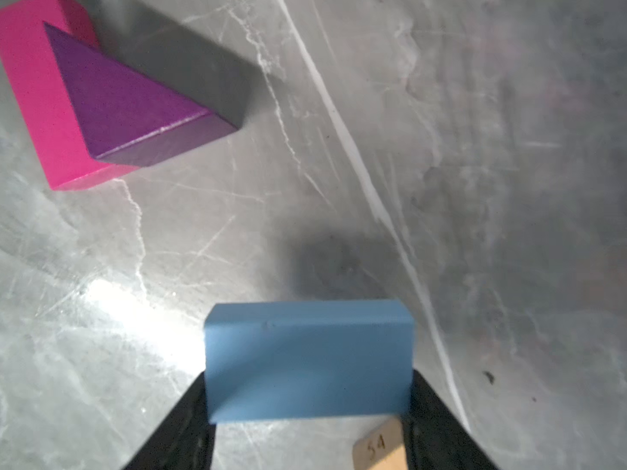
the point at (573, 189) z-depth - 5.0 inches
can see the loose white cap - False
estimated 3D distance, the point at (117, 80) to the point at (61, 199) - 2.5 inches
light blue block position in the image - (308, 358)
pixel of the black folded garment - No black folded garment in this image
